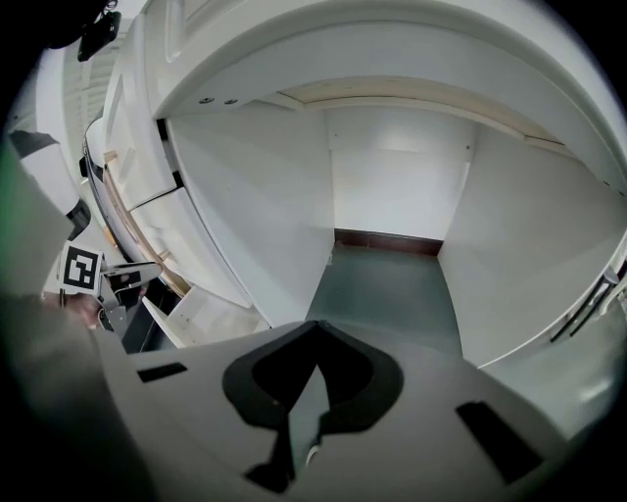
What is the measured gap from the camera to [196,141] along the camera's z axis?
0.108m

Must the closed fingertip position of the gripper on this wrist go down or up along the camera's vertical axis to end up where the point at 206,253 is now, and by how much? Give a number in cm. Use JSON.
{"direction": "up", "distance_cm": 4.8}

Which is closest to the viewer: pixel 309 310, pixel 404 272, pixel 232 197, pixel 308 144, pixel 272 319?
pixel 232 197

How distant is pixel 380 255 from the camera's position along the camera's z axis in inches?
28.67

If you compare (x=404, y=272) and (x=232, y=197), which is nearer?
(x=232, y=197)

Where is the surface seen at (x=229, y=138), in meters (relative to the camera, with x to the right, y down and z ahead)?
(-0.110, -0.139, 0.144)

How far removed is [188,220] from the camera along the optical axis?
134 mm

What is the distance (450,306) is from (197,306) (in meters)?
0.969

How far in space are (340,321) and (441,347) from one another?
36.9 cm

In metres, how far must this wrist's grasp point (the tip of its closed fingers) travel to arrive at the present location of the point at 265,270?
0.185

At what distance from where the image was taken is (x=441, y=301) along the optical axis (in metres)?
0.487

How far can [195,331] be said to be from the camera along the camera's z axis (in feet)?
1.246

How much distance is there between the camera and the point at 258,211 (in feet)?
0.740

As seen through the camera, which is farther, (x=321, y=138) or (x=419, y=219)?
(x=419, y=219)

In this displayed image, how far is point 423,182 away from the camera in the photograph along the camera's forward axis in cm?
49.4

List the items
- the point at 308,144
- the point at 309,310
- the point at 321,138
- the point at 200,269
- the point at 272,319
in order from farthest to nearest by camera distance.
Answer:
the point at 309,310 → the point at 321,138 → the point at 308,144 → the point at 272,319 → the point at 200,269

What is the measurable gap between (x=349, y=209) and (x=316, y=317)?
1.606ft

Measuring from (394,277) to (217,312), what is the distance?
0.721m

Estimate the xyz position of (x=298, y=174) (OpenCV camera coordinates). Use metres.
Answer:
(-0.047, -0.179, 0.329)

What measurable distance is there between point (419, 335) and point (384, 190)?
1.873ft

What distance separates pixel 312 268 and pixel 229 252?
1.148 ft

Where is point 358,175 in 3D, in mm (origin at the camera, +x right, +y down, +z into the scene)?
(166, -304, 567)

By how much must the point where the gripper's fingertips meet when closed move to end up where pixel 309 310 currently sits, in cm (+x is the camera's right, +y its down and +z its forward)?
(-2.7, 17.8, 43.3)

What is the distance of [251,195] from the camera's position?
8.08 inches

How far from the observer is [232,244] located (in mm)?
188

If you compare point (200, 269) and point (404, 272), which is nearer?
point (200, 269)

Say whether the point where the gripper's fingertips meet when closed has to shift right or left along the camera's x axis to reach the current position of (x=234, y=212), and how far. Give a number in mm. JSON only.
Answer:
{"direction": "left", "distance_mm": 105}
